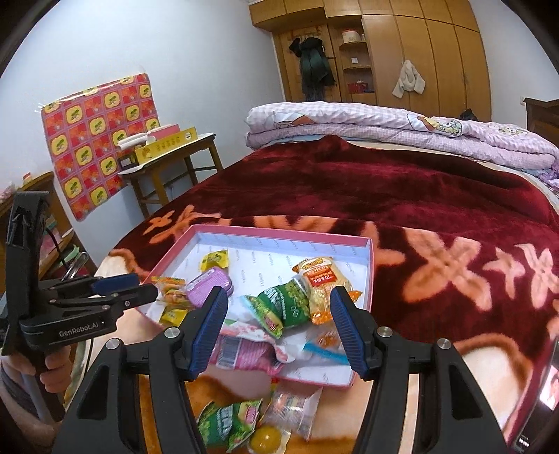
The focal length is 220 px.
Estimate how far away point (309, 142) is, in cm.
74.6
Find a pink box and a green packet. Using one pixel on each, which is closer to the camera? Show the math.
Pink box: pixel (262, 256), depth ~ 30.0 cm
Green packet: pixel (282, 306), depth ~ 19.6 cm
Comparison: 19.6 < 30.0
Closer to the camera: green packet
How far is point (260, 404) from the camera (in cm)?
13.5
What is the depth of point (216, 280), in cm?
25.6
